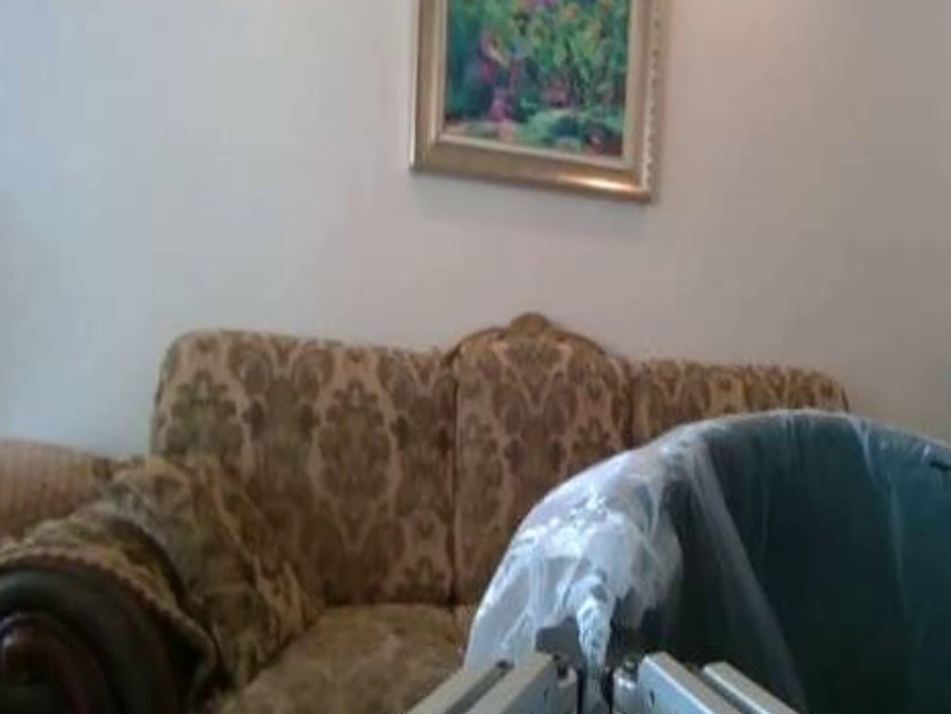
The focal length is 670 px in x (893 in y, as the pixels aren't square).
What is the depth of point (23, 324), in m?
1.816
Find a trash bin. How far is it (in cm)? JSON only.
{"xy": [909, 586], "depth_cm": 27.8}
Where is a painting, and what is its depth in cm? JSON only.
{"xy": [536, 58], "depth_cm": 216.1}
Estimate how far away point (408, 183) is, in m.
2.086
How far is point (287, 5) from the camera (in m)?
1.970
